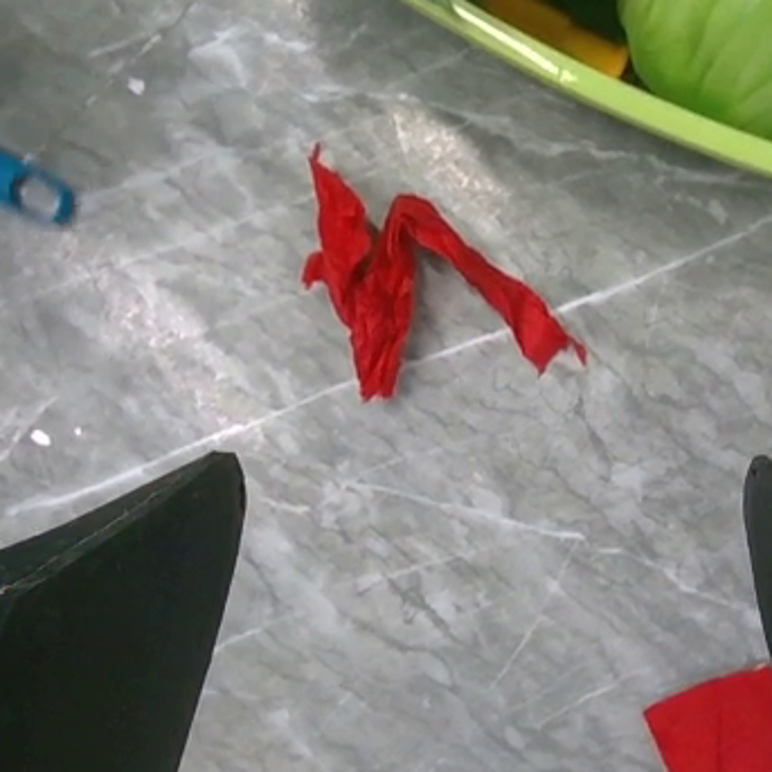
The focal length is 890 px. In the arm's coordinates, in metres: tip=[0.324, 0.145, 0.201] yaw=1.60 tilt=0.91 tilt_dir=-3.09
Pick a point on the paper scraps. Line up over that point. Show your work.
Paper scraps: at (404, 275)
Spot straight below the gripper: (527, 436)
Offset right in the picture ≈ -0.043 m
Offset up in the picture ≈ 0.057 m
Picture right, in the arm's axes = (cos(yaw), sin(yaw)) = (cos(1.60), sin(1.60)) = (-0.029, 1.000)
Picture up, in the arm's axes = (-sin(yaw), cos(yaw)) = (-1.000, -0.029)
Move = offset right · picture right + offset up · picture up = -0.043 · (-0.029, 1.000) + 0.057 · (-1.000, -0.029) = (-0.056, -0.045) m
New position = tip + move = (0.324, 0.145) + (-0.056, -0.045) = (0.268, 0.100) m
Length of the move = √((-0.056)² + (-0.045)²) = 0.072 m
Lined up already (within 0.02 m)? 0.072 ≥ 0.02, so no
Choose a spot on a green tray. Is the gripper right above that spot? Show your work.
Green tray: at (685, 129)
Spot straight below the gripper: (527, 436)
Offset right in the picture ≈ 0.049 m
Offset up in the picture ≈ 0.093 m
Picture right, in the arm's axes = (cos(yaw), sin(yaw)) = (cos(1.60), sin(1.60)) = (-0.029, 1.000)
Picture up, in the arm's axes = (-sin(yaw), cos(yaw)) = (-1.000, -0.029)
Move = offset right · picture right + offset up · picture up = 0.049 · (-0.029, 1.000) + 0.093 · (-1.000, -0.029) = (-0.094, 0.046) m
New position = tip + move = (0.324, 0.145) + (-0.094, 0.046) = (0.230, 0.191) m
Length of the move = √((-0.094)² + 0.046²) = 0.105 m
Lined up (within 0.02 m)? 0.105 ≥ 0.02, so no
